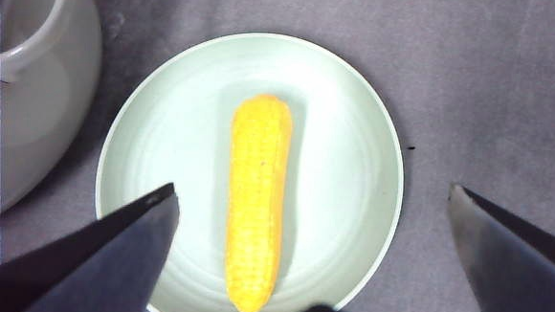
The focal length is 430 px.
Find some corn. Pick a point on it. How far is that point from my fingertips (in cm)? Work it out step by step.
Where the fingertips would meet: pixel (313, 194), depth ≈ 13.4 cm
Corn: pixel (262, 119), depth ≈ 27.8 cm
Ahead = object depth - fingertip depth = 27.8 - 13.4 = 14.4 cm
Right of the fingertips ≈ -3.3 cm
Down from the fingertips ≈ -2.0 cm
Straight-line distance = √(ahead² + right² + down²) = √(14.4² + (-3.3)² + (-2.0)²) = 14.9 cm
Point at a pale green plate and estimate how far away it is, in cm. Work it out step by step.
Position in the image: (168, 136)
Edge pixels: (181, 54), (319, 302)
Apparent size = √((319 - 181)² + (302 - 54)²) = 284 px
Actual size ≈ 19.0 cm
Depth = focal length × actual size / apparent size = 430 × 19.0 / 284 = 28.8 cm
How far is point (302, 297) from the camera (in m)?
0.27
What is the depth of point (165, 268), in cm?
28.5
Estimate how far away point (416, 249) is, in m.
0.29
